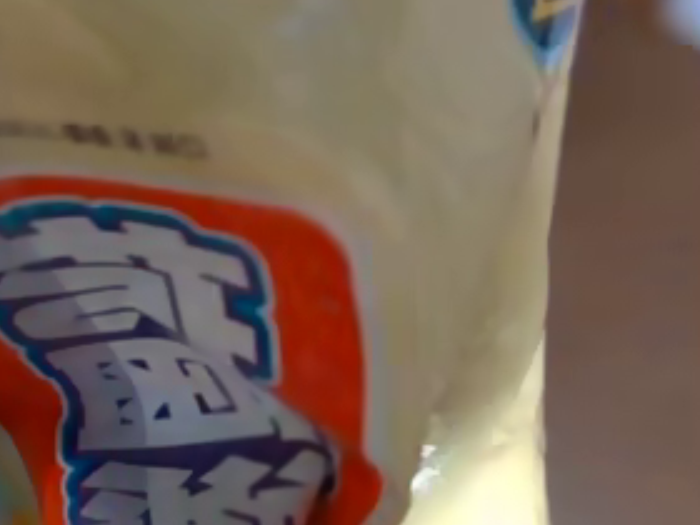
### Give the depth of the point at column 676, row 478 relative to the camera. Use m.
Roughly 0.198 metres.

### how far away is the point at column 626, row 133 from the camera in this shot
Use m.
Its depth is about 0.192 metres.

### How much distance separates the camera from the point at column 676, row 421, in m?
Close to 0.198 metres.

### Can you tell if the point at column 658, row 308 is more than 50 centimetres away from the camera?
No

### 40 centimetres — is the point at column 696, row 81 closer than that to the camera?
Yes

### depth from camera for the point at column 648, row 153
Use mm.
I'd say 193 millimetres.

